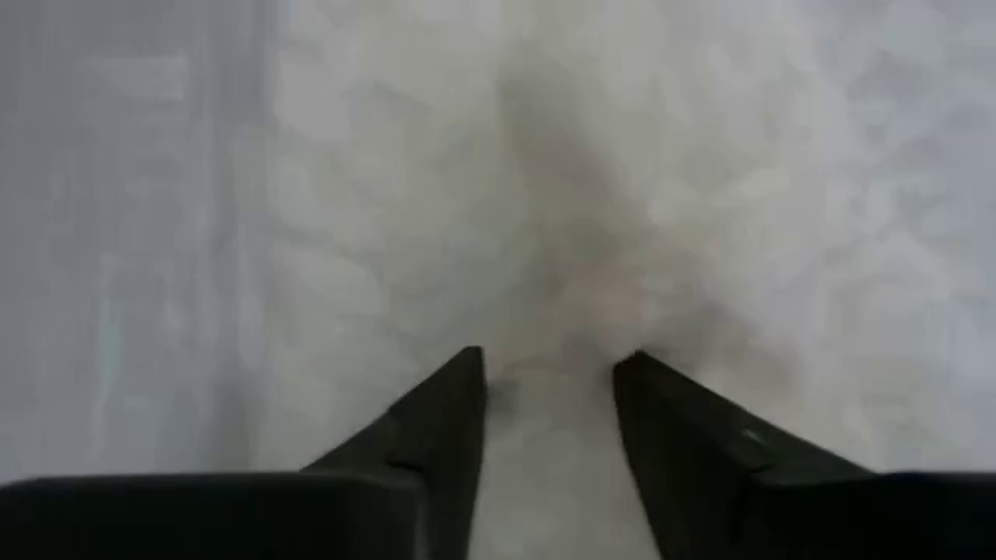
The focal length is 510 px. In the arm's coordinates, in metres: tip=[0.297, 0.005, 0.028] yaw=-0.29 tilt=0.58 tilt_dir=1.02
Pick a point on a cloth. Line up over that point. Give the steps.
Cloth: pixel (623, 187)
Spot straight below the gripper: (538, 374)
Gap right in the image ≈ 0.021 m
Gap up in the image ≈ 0.046 m
Image right, in the arm's axes = (cos(yaw), sin(yaw)) = (cos(-0.29), sin(-0.29)) = (0.958, -0.286)
Image up, in the arm's axes = (-sin(yaw), cos(yaw)) = (0.286, 0.958)
Move = gap right · image right + gap up · image up = 0.021 · (0.958, -0.286) + 0.046 · (0.286, 0.958) = (0.033, 0.038) m
Goal = tip + move = (0.297, 0.005) + (0.033, 0.038) = (0.330, 0.043) m
Distance to move = √(0.033² + 0.038²) = 0.050 m
Already lined up (within 0.02 m)? 0.050 ≥ 0.02, so no
